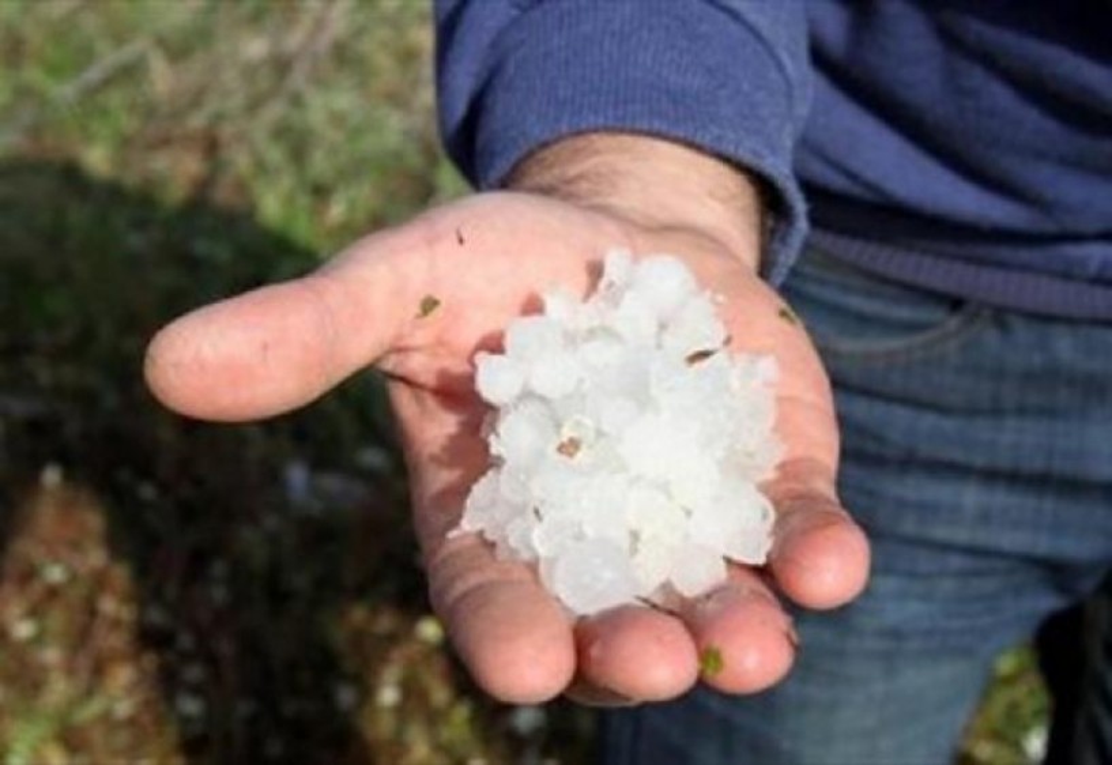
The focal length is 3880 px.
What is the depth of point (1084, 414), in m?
1.08
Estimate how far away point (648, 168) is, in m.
0.95
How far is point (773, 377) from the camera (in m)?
0.90
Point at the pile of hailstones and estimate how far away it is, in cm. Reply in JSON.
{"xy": [626, 443], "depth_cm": 89.8}
